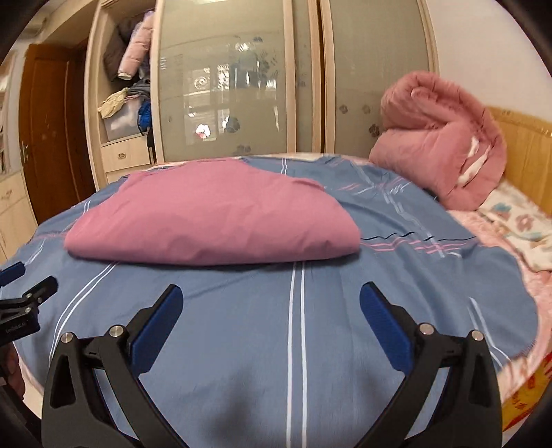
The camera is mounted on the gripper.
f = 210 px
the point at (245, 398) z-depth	12.7 cm.
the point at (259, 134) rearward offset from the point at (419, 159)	50.7 cm.
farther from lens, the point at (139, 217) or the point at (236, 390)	The point at (139, 217).
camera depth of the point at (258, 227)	27.6 cm.
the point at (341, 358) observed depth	14.9 cm.
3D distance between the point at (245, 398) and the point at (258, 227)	20.2 cm.
